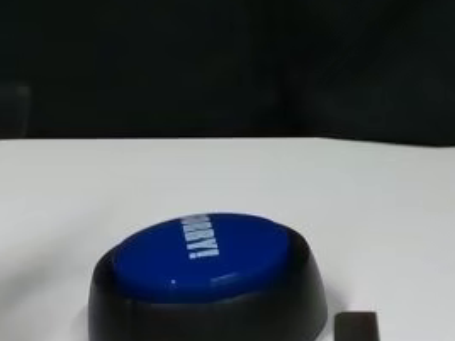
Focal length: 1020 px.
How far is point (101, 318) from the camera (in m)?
0.359
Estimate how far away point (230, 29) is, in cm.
59.9
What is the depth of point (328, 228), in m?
0.471
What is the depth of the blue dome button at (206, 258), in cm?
36.7
